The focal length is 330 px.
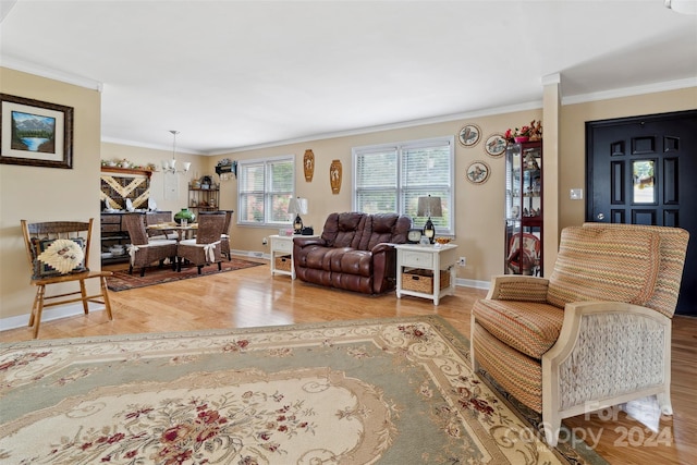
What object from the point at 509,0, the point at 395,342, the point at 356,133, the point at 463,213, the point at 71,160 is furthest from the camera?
the point at 356,133

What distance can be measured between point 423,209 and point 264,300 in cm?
218

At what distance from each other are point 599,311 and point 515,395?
1.85ft

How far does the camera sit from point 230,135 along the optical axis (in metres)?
6.05

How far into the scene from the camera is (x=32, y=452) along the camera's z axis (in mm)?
1425

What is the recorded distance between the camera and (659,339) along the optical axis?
171 cm

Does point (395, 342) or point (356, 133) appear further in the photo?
point (356, 133)

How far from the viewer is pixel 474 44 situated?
264 cm

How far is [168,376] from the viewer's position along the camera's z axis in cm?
209

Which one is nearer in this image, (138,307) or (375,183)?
(138,307)

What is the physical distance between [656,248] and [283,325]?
2.68 metres

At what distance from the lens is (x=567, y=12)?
2223mm

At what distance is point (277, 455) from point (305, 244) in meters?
3.36

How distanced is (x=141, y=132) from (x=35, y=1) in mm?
4003

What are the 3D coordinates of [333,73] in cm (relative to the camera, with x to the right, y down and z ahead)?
(-14, -154, 322)

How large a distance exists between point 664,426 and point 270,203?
6313 mm

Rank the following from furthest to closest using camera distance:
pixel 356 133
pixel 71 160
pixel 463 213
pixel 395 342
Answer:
pixel 356 133 > pixel 463 213 > pixel 71 160 > pixel 395 342

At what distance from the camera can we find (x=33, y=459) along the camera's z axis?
1389 millimetres

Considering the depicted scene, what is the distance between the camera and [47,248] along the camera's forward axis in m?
2.86

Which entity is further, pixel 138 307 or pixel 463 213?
pixel 463 213

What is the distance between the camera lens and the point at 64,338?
2.71 meters

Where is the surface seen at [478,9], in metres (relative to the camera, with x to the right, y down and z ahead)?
(0.86, -1.47, 2.19)

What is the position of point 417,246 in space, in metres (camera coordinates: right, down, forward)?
(0.80, 0.16, 3.85)
